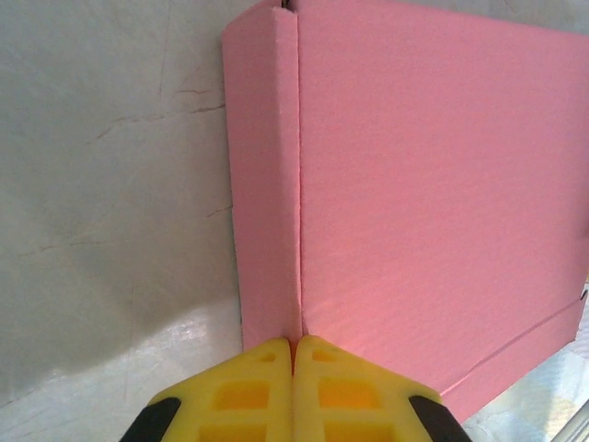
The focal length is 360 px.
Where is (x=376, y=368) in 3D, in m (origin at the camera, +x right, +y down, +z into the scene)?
(0.018, 0.030, 0.073)

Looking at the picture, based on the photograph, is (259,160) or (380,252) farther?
(380,252)

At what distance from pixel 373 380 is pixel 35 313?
75mm

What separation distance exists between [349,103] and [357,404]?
7.0cm

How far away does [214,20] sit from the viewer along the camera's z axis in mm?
87

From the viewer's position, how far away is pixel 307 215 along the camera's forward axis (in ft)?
0.31

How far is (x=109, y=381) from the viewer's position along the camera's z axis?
9.4cm

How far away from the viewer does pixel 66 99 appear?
0.07 meters

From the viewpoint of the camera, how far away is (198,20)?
0.279 ft

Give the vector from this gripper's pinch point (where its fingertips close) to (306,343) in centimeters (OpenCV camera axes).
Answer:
(0.3, -0.7, -0.8)

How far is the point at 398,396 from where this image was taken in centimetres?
6.3

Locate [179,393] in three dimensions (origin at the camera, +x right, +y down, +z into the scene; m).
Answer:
(-0.020, 0.031, 0.065)

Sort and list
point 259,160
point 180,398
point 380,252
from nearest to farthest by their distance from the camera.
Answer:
point 180,398 → point 259,160 → point 380,252

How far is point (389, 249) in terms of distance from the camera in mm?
119

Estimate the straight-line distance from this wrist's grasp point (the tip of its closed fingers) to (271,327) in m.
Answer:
0.01

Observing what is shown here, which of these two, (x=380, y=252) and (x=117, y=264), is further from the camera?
(x=380, y=252)

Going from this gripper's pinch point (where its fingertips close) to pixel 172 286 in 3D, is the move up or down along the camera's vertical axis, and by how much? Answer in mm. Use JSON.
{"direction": "up", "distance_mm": 18}

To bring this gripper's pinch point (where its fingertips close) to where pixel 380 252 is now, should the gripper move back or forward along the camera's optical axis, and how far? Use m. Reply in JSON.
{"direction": "forward", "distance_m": 0.024}

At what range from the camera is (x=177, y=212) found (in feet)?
0.31

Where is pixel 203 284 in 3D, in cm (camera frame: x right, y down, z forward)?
(-2.4, 1.8, 10.3)

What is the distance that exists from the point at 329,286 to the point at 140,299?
2.02 inches

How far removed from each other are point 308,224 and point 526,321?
6.89 inches

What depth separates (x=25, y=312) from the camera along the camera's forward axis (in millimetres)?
79

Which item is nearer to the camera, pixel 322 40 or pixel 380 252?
pixel 322 40

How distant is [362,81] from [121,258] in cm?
7.5

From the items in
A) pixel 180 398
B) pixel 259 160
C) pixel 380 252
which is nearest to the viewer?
pixel 180 398
